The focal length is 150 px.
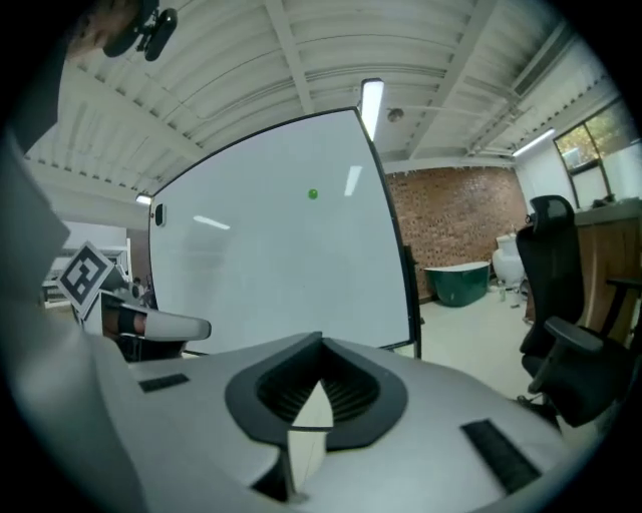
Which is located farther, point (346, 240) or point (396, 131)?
point (396, 131)

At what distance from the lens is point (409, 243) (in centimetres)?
247.0

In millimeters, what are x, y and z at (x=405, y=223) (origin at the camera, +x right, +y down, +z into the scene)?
(1523, -542, 2474)

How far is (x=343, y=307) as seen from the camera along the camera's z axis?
462 mm

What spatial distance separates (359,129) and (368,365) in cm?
66.0

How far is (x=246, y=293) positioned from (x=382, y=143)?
10.079 ft

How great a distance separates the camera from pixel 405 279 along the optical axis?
0.437m

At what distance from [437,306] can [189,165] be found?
185.80 inches

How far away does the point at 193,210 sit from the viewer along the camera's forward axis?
0.538m

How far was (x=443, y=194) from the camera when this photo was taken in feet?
7.759

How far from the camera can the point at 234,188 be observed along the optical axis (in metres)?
0.512

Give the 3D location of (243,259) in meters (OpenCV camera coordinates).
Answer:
(-0.273, 0.017, 0.502)

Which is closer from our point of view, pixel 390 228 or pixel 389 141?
pixel 390 228

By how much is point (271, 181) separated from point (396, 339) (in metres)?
0.695

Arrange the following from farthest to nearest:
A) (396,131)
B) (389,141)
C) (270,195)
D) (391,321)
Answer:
1. (389,141)
2. (396,131)
3. (270,195)
4. (391,321)

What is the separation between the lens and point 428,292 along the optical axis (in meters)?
2.429

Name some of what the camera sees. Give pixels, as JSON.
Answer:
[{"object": "point", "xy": [322, 341]}]

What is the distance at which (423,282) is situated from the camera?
2.441 m
